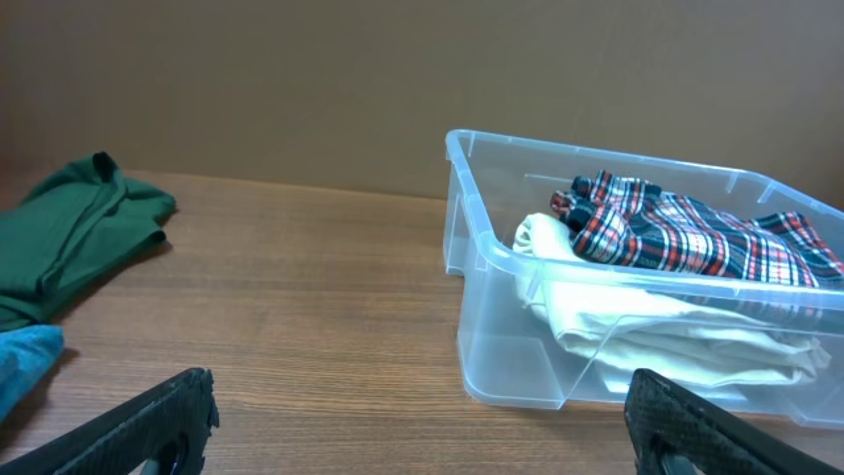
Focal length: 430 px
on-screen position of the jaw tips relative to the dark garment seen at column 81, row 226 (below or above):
Below
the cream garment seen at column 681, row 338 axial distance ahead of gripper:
6 inches
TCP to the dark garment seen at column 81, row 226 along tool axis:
10 inches
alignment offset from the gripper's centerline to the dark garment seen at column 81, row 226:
12 inches to the left / 3 inches down
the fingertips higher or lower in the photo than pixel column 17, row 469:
Higher
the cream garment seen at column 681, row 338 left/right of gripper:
Right
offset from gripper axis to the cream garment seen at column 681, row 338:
6 inches to the right / 4 inches down
